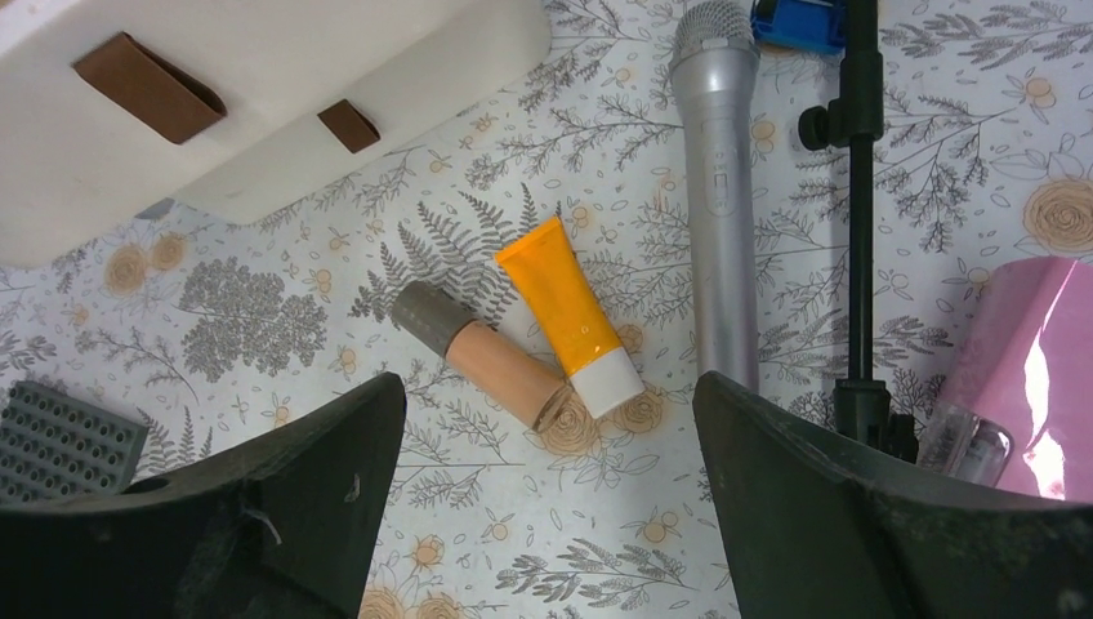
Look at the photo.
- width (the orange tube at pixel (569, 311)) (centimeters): 3.6
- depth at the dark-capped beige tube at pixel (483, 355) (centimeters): 31.4
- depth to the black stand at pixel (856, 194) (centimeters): 26.1
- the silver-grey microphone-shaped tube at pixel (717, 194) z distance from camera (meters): 0.288
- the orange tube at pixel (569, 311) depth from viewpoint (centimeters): 31.6
